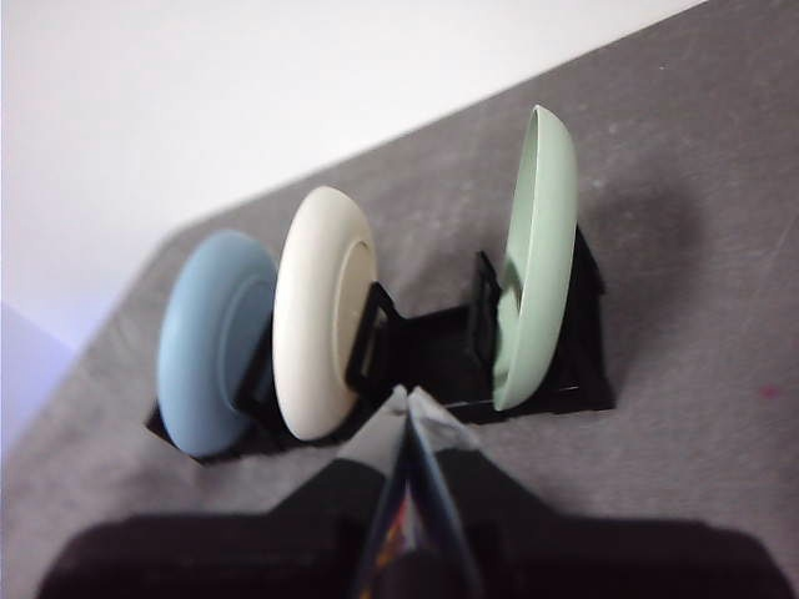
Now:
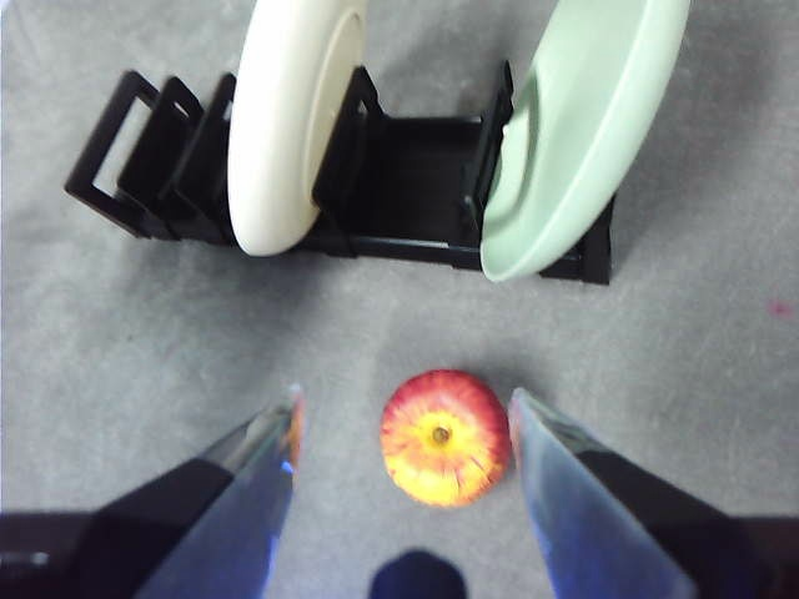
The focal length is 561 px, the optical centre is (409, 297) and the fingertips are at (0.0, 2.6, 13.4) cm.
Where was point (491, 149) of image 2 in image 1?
[485, 318]
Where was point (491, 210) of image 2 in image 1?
[498, 366]
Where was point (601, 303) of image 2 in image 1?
[612, 425]
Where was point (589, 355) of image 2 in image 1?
[613, 473]
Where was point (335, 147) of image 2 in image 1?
[361, 341]
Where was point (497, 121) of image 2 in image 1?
[485, 296]
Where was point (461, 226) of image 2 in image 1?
[476, 385]
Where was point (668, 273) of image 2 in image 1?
[663, 387]
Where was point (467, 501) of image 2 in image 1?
out of view
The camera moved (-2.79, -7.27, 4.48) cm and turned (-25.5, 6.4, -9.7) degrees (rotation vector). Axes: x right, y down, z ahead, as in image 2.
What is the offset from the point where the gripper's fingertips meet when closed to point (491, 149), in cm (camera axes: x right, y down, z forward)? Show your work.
Same point in image 1: (485, 318)
Lens distortion: small
With the camera's turn undone = (485, 318) rotated by (25.5, -6.4, 9.7) degrees = (442, 65)
Disparity in y = 65 - 149 = -84 px
Pixels from centre = 65 - 297 = -232 px
Depth = (focal length * move down - pixels from centre * move ahead) / disparity = (561 * (-7.27) - (-232) * 4.48) / (-84) = (-4078.47 - (-1039.36)) / (-84) = -3039.11 / (-84) = 36.2 cm
Right of the camera = (x - centre x) * depth / focal length = (491 - 409) * 36.2 / 561 = 5.3 cm
Down from the camera = (y - centre y) * depth / focal length = (149 - 297) * 36.2 / 561 = -9.6 cm
From the fingertips = (right, down, depth) - fingertips = (5.3, -9.6, 36.2) - (0.0, 2.6, 13.4) = (5.3, -12.2, 22.8) cm
Between the fingers? no
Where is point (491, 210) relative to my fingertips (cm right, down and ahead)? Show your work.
Same point in image 1: (498, 366)
Lens distortion: small
With the camera's turn undone = (498, 366) rotated by (25.5, -6.4, 9.7) degrees = (445, 121)
Disparity in y = 121 - 210 = -89 px
Pixels from centre = 121 - 297 = -176 px
Depth = (focal length * move down - pixels from centre * move ahead) / disparity = (561 * (-7.27) - (-176) * 4.48) / (-89) = (-4078.47 - (-788.48)) / (-89) = -3289.99 / (-89) = 37.0 cm
Right of the camera = (x - centre x) * depth / focal length = (491 - 409) * 37.0 / 561 = 5.4 cm
Down from the camera = (y - centre y) * depth / focal length = (210 - 297) * 37.0 / 561 = -5.7 cm
From the fingertips = (right, down, depth) - fingertips = (5.4, -5.7, 37.0) - (0.0, 2.6, 13.4) = (5.4, -8.3, 23.6) cm
Between the fingers? no
